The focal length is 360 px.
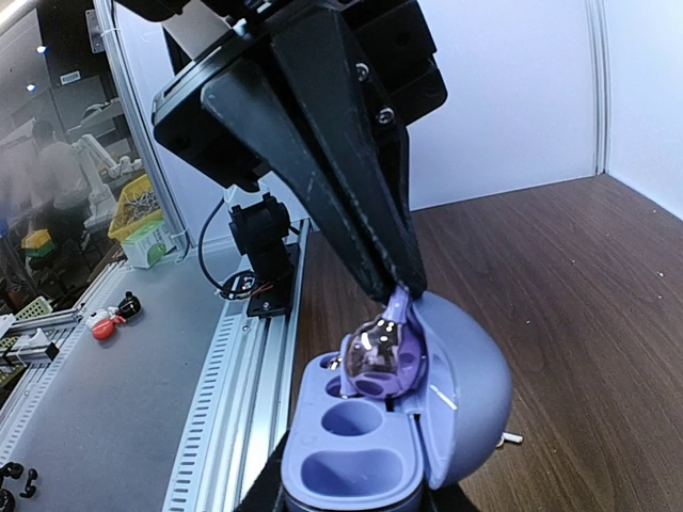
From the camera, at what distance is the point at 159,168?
69.3 cm

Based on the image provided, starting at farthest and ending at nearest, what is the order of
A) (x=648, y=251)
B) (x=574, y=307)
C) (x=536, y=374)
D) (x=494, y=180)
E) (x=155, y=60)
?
(x=494, y=180)
(x=155, y=60)
(x=648, y=251)
(x=574, y=307)
(x=536, y=374)

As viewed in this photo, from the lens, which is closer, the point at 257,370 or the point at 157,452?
the point at 157,452

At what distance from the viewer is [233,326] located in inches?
20.01

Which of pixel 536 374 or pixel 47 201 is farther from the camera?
pixel 47 201

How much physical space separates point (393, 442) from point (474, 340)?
0.097 ft

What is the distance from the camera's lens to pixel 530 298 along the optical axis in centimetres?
42.4

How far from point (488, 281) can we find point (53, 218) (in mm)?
3095

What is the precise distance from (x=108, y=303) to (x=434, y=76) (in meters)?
0.780

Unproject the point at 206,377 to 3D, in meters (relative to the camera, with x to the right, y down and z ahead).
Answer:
(-0.181, 0.159, 0.425)

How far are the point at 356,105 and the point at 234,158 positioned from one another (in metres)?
0.069

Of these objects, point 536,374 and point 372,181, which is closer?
point 372,181

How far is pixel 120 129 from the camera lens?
103.9cm

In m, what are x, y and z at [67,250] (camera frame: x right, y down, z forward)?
(-2.388, -0.030, 2.461)

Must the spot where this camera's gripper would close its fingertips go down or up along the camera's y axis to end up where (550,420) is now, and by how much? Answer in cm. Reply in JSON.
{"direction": "down", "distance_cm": 10.2}

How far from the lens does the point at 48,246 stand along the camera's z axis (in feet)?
7.107

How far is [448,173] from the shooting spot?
0.729 meters

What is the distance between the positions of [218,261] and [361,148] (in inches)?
26.82

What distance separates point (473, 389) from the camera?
68mm

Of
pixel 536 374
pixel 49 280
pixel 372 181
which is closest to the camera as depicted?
pixel 372 181

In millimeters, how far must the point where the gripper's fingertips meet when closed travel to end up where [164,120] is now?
114

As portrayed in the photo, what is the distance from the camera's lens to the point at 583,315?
1.221 ft

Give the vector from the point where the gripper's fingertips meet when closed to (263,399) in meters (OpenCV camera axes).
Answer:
(-0.096, 0.110, 0.286)

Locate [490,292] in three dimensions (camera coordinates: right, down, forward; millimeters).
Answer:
(191, 52, 454)

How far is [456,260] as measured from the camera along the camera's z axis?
53.4 centimetres

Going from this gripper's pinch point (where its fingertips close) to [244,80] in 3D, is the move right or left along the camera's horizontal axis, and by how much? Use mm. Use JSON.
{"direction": "left", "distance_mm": 29}
